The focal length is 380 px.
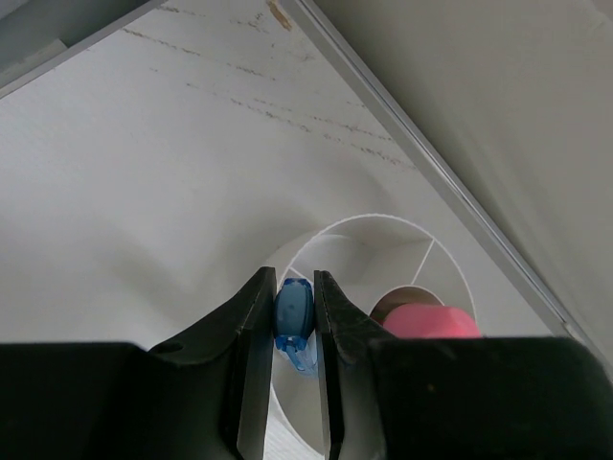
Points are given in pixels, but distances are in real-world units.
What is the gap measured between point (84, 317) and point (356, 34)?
375mm

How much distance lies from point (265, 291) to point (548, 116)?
0.992 feet

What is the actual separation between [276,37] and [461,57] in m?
0.165

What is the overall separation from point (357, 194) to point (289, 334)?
0.238 metres

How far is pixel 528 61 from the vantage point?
0.950ft

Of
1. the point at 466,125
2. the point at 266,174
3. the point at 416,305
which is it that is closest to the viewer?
the point at 416,305

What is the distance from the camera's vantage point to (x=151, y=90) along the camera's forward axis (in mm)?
282

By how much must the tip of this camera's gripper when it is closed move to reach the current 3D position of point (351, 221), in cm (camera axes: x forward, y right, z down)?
(8.4, 3.2, -2.5)

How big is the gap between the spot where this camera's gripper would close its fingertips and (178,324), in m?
0.156

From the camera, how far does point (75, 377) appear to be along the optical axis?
0.109 ft

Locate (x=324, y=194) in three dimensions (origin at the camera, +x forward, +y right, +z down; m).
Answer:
(0.328, 0.013, -0.036)

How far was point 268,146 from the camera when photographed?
313 mm

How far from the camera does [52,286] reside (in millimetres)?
242

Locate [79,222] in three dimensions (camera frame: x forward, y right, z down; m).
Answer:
(0.252, -0.156, -0.009)

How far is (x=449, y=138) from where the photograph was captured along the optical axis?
1.314 feet

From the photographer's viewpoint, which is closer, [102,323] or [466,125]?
[102,323]

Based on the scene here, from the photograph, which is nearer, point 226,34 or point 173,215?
point 173,215

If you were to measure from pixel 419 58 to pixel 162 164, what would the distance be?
26.2 cm

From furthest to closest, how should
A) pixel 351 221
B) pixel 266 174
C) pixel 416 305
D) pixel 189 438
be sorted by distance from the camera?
pixel 266 174
pixel 351 221
pixel 416 305
pixel 189 438

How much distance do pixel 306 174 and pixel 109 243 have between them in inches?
6.38

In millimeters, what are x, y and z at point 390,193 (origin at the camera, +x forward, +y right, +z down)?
(356, 77, -40)

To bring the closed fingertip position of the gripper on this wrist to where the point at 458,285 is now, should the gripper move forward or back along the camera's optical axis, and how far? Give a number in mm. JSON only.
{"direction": "forward", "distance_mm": 107}

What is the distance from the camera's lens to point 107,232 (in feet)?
0.849

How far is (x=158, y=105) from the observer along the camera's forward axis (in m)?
0.283

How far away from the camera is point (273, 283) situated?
0.138 m

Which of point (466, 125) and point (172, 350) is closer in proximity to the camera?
point (172, 350)

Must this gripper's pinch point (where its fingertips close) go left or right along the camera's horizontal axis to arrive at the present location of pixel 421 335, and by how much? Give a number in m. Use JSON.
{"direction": "right", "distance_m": 0.056}
